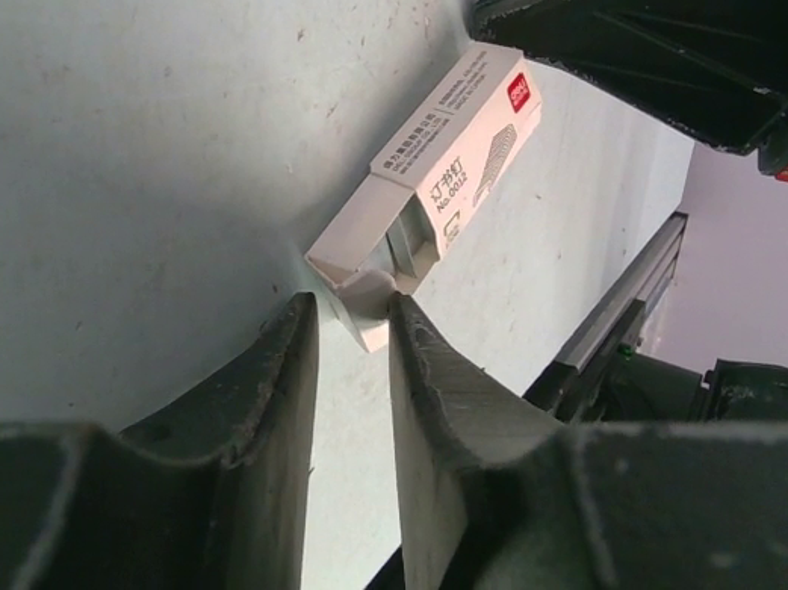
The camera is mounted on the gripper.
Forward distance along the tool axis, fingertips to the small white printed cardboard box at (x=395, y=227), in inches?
About 0.7 inches
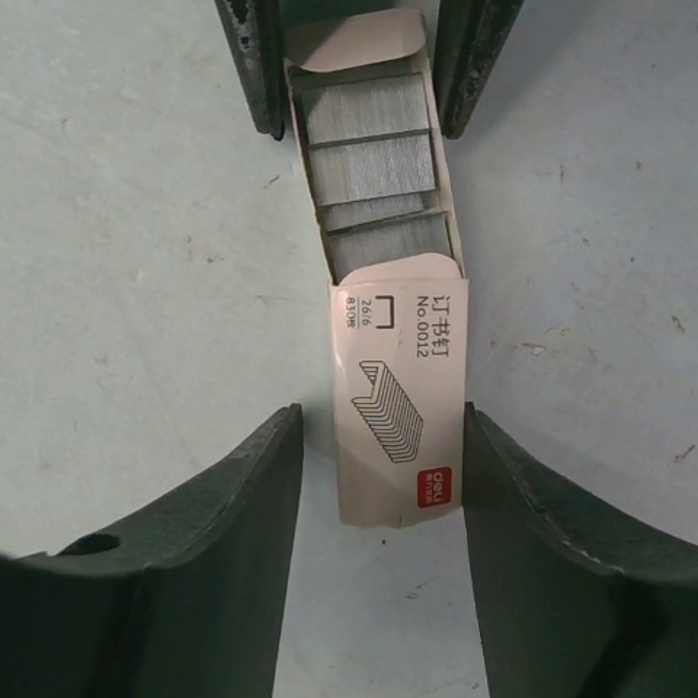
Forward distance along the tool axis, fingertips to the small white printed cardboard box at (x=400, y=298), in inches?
About 0.4 inches
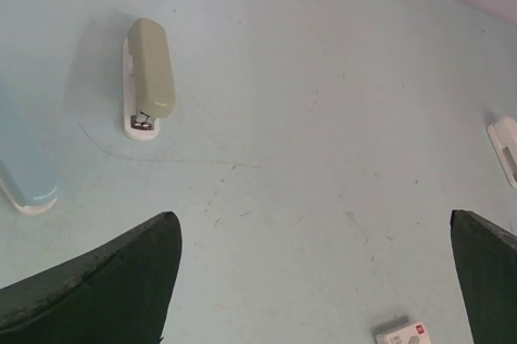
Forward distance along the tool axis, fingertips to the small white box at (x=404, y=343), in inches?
About 2.8 inches
